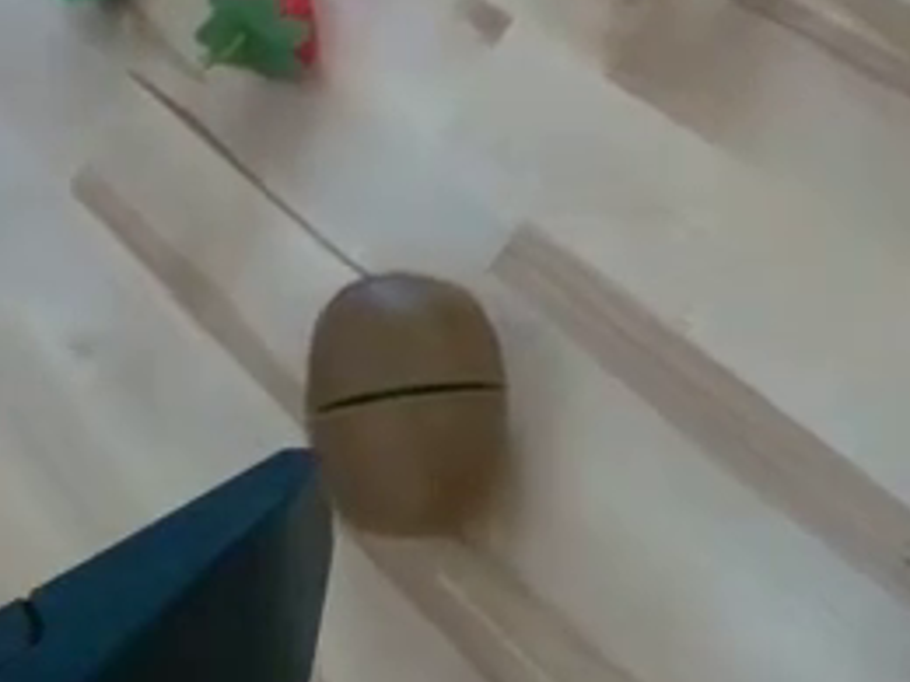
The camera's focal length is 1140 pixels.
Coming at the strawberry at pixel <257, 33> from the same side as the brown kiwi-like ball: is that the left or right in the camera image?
right

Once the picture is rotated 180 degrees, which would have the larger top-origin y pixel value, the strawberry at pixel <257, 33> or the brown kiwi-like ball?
the strawberry

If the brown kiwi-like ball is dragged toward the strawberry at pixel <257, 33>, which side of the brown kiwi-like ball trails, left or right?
right

